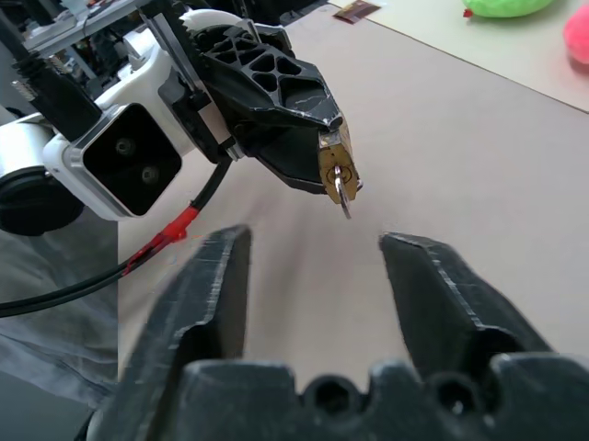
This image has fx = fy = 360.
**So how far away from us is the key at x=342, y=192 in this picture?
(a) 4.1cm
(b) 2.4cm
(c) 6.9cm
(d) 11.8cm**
(d)

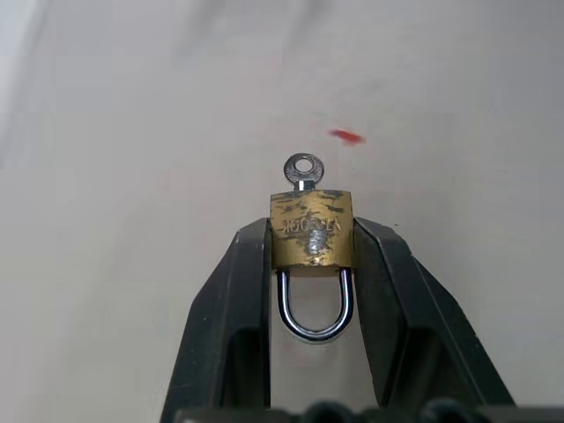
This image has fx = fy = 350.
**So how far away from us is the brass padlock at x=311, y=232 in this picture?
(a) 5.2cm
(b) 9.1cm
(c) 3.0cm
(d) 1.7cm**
(b)

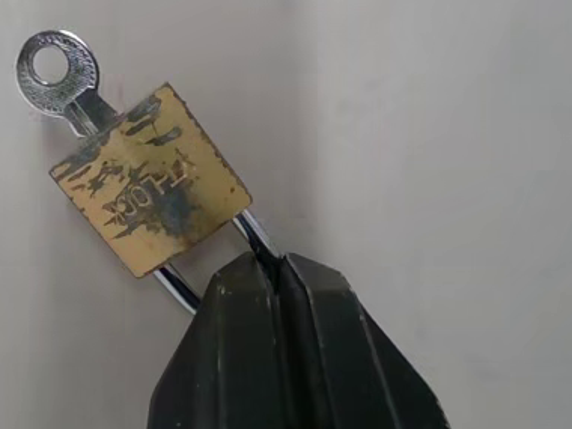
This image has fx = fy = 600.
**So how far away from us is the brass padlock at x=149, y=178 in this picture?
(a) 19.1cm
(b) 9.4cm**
(b)

